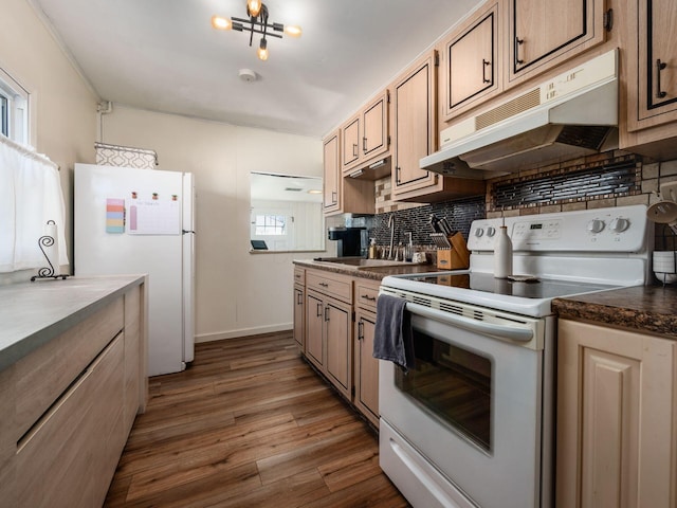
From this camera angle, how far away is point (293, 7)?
5.69 feet

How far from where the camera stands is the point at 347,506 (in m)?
1.22

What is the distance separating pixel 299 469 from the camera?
4.66 ft

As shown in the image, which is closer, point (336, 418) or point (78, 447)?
point (78, 447)

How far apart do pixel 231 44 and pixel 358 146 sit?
1.14m

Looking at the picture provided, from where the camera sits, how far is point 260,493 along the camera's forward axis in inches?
50.5

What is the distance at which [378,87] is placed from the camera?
103 inches

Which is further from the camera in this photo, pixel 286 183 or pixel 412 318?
pixel 286 183

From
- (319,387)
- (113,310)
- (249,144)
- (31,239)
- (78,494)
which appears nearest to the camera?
(78,494)

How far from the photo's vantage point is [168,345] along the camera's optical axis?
2475mm

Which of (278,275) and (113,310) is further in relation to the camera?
(278,275)

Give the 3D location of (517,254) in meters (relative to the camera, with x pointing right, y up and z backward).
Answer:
(0.88, 0.00, -1.47)

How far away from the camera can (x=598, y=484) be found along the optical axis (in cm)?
73

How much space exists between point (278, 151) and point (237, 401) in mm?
2726

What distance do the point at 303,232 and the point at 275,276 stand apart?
675mm

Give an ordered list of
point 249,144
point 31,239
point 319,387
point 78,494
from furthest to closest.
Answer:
point 249,144, point 319,387, point 31,239, point 78,494

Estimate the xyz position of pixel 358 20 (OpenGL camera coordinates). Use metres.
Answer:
(0.12, 1.44, -1.84)

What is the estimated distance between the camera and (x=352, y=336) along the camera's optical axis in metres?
1.80

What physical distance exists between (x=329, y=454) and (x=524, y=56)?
2.07 metres

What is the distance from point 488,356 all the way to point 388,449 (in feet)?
2.47

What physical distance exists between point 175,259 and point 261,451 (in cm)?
167

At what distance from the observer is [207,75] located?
96.0 inches

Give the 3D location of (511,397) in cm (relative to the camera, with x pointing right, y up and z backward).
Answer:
(49, -40, -84)
